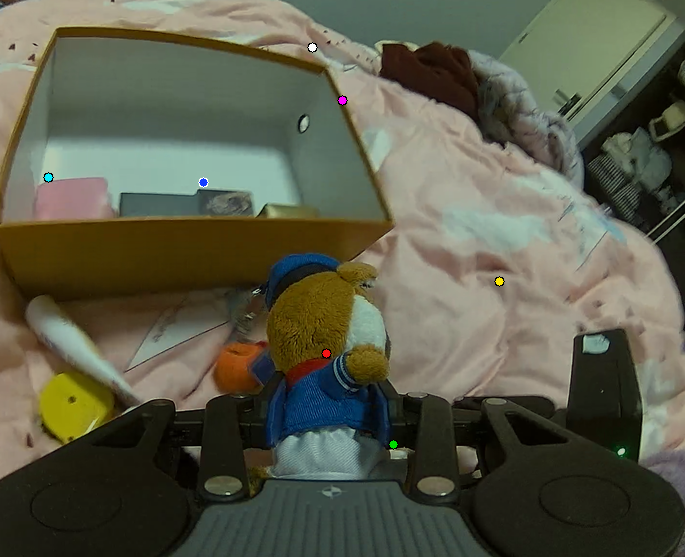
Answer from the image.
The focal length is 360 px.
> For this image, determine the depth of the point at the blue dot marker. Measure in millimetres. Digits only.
366
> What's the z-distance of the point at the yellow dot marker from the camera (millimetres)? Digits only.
354
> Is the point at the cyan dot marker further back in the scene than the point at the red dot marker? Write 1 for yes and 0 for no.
1
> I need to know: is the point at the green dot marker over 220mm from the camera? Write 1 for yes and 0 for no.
0
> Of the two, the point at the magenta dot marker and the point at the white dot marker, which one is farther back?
point at the white dot marker
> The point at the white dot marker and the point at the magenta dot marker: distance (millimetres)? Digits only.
556
